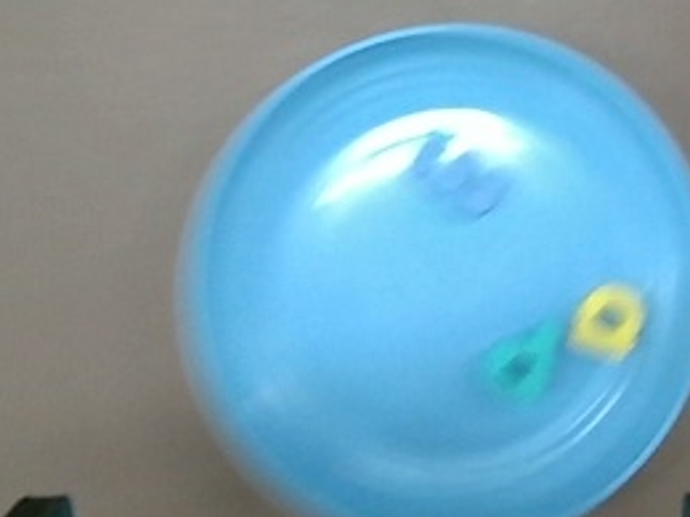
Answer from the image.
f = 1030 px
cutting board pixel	cutting board not visible
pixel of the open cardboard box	not found
